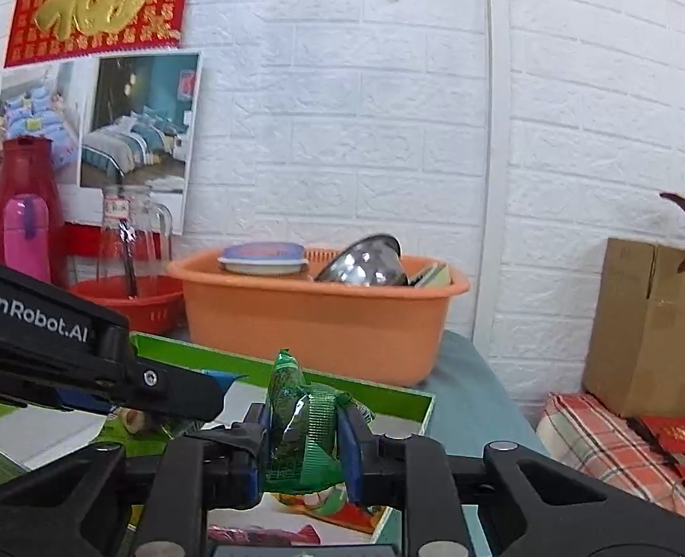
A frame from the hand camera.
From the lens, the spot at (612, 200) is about six hundred seventy-eight millimetres away.
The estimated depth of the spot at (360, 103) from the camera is six hundred seventy-two millimetres.
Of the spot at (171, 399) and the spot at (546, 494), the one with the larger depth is the spot at (171, 399).
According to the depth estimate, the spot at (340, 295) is four hundred forty-six millimetres from the camera.
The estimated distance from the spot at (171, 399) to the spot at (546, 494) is one hundred ten millimetres.
